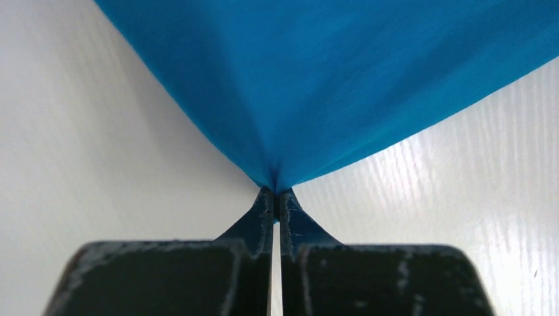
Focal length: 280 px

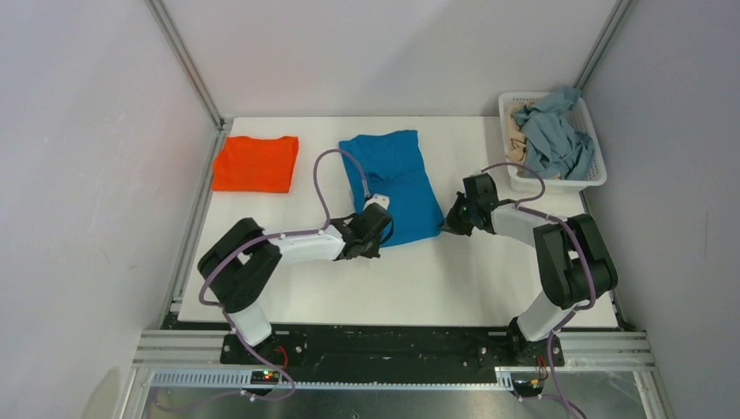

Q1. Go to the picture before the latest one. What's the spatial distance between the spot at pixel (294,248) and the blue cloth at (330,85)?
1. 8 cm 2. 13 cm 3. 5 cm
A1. 1

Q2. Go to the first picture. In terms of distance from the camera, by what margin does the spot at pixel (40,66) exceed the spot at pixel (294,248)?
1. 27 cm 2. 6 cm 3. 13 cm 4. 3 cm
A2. 2

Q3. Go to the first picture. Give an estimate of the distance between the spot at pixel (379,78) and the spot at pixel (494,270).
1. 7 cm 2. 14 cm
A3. 2

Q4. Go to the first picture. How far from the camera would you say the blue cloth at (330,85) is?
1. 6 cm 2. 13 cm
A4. 2

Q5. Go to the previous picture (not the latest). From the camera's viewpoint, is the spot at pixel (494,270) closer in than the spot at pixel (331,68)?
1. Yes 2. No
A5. 2

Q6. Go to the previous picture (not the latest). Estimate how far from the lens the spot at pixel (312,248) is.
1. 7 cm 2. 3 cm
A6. 2

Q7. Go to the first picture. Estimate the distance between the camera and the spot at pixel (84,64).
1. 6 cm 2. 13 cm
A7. 2

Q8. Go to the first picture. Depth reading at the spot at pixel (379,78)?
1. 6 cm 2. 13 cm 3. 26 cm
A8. 2

